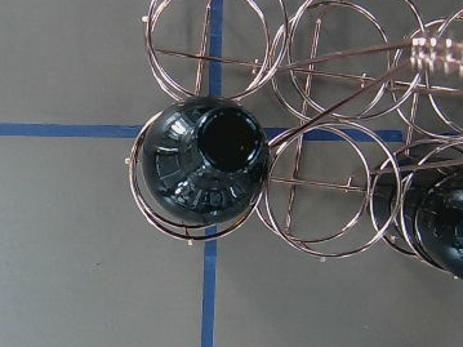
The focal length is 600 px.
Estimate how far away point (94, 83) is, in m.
0.478
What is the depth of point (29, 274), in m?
0.495
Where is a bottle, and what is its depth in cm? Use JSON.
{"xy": [205, 152], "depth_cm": 23.2}
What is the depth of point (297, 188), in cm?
48.8
